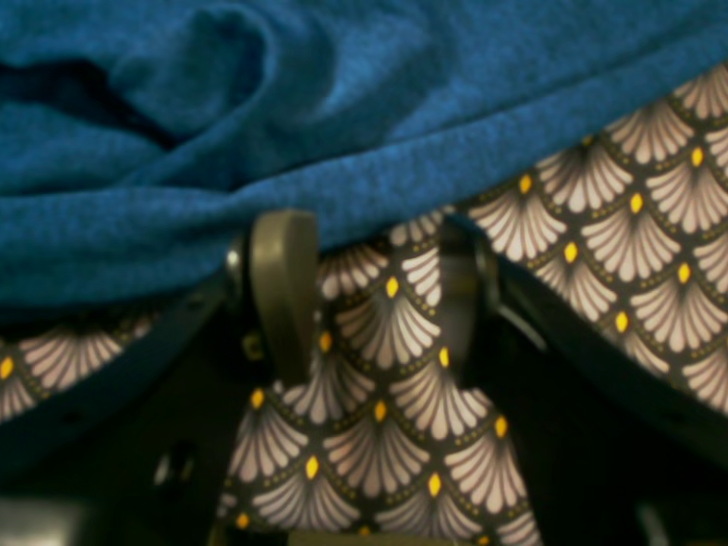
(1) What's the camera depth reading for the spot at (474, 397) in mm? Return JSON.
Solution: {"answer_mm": 133}
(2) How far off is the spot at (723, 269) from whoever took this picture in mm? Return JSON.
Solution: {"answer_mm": 137}
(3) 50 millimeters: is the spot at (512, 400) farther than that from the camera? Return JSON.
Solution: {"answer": true}
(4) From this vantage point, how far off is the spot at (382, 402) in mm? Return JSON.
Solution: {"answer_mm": 133}
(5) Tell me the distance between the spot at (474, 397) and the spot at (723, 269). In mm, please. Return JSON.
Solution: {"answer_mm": 96}
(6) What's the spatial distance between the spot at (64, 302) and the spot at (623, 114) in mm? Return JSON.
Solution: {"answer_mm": 184}
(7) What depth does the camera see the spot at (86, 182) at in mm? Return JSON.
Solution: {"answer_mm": 130}
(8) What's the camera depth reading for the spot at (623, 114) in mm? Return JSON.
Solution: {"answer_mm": 135}
